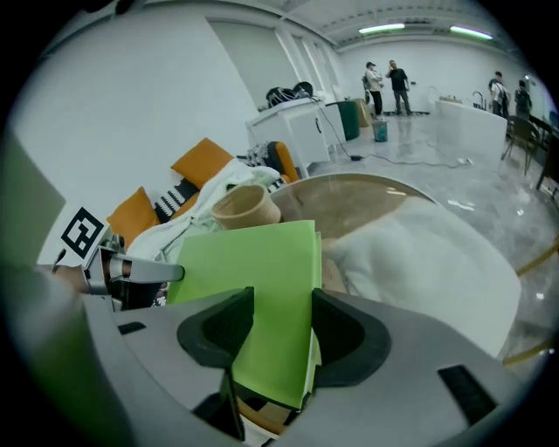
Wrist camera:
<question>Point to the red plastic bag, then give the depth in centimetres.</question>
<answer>not found</answer>
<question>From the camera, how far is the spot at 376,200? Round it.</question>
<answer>30 cm</answer>
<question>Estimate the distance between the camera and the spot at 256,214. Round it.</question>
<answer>27 cm</answer>
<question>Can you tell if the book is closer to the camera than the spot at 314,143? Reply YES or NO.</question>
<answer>YES</answer>
